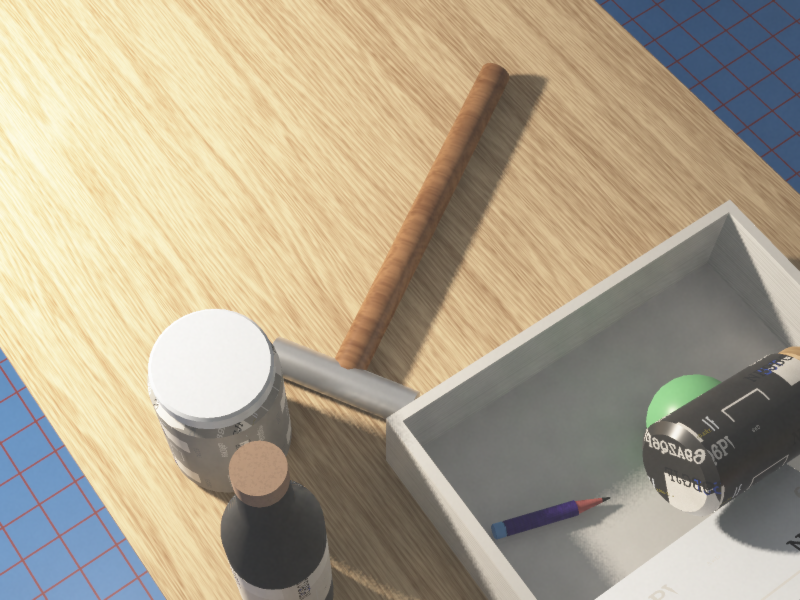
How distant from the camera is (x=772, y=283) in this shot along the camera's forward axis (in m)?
0.910

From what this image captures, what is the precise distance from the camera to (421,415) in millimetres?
845

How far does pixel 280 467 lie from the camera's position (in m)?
0.649

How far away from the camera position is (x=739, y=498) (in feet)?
2.704

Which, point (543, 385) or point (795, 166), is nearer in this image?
point (543, 385)

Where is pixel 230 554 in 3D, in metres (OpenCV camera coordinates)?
(-0.096, 0.144, 0.718)

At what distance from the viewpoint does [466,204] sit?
1000 mm

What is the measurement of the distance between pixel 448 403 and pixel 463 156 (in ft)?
0.748

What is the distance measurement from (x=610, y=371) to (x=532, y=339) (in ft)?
0.311

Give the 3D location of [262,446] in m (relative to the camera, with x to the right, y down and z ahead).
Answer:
(-0.071, 0.075, 0.654)

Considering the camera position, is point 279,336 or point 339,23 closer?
point 279,336

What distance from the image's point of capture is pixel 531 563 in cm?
85.9

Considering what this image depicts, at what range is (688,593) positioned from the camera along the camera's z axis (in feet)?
2.541

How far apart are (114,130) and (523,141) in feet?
1.087

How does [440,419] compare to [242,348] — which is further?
[440,419]

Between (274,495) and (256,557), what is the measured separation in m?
0.072

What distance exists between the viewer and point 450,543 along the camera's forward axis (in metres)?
0.860
